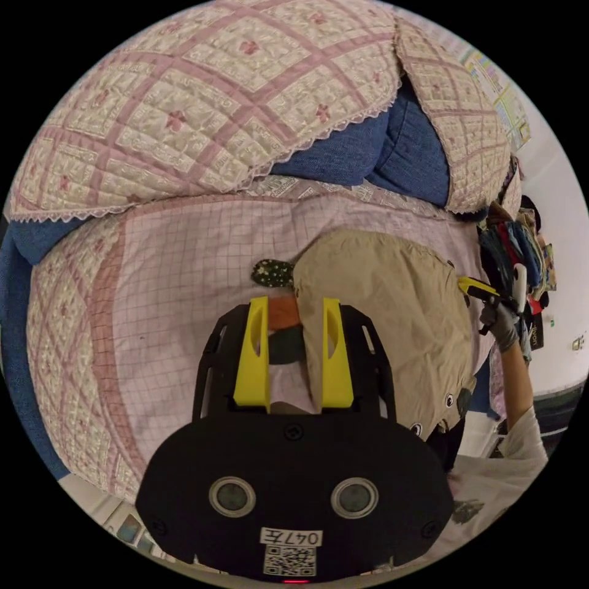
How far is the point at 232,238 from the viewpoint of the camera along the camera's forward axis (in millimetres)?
353

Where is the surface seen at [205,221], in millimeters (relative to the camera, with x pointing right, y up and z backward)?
(-215, 186, -343)

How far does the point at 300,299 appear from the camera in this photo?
1.107 feet

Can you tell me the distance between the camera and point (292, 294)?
34.9 cm

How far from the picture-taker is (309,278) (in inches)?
13.79

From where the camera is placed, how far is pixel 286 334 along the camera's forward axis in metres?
0.323

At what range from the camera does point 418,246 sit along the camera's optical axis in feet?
1.585

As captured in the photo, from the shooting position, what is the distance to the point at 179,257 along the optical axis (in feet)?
1.017

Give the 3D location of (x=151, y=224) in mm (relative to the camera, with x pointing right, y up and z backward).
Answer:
(-352, 182, -298)

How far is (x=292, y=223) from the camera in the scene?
401 millimetres

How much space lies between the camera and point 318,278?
357mm

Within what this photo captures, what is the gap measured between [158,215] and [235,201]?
0.201m

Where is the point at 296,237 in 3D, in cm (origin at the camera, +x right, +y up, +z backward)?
(-0.5, 15.0, -39.1)

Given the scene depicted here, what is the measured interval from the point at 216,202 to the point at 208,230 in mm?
87
